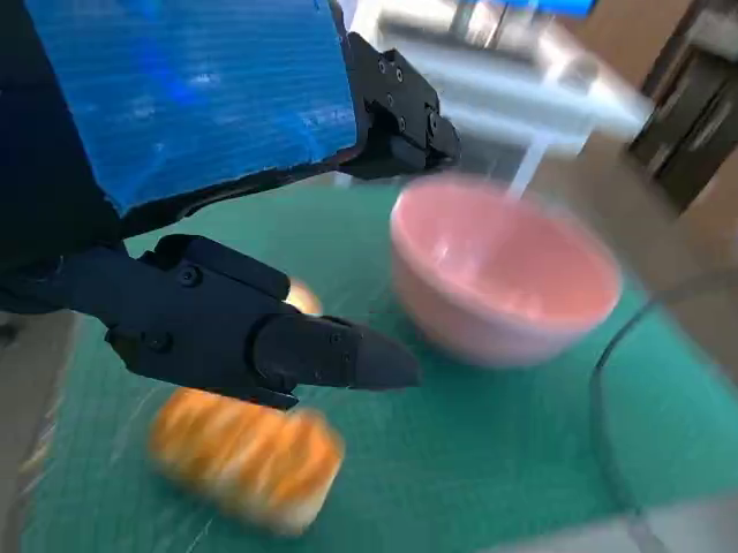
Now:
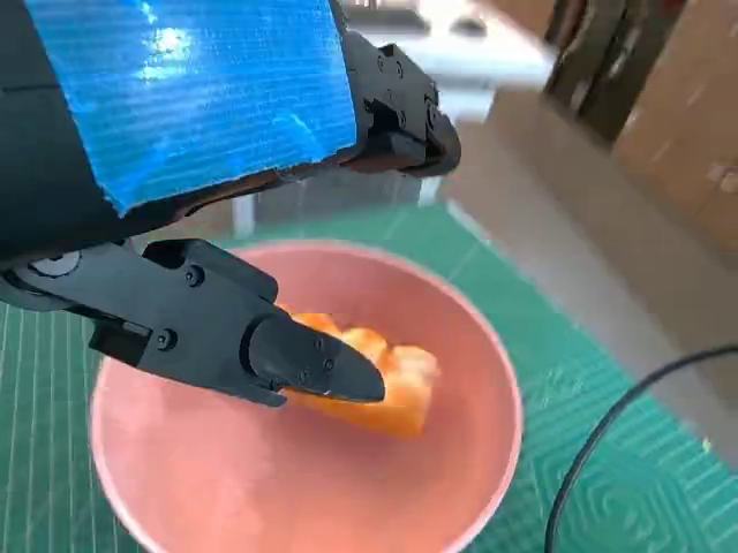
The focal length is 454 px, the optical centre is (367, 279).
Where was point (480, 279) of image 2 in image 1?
hidden
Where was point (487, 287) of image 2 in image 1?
hidden
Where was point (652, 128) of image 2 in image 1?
[727, 201]
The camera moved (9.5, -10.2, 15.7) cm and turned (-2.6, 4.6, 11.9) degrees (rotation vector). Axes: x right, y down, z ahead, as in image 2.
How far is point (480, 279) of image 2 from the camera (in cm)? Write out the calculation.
Match in image 1: hidden, so can't triangulate
Depth by eye ≈ 43.6 cm
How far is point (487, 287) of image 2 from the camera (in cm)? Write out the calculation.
Match in image 1: hidden, so can't triangulate
Depth by eye ≈ 42.9 cm
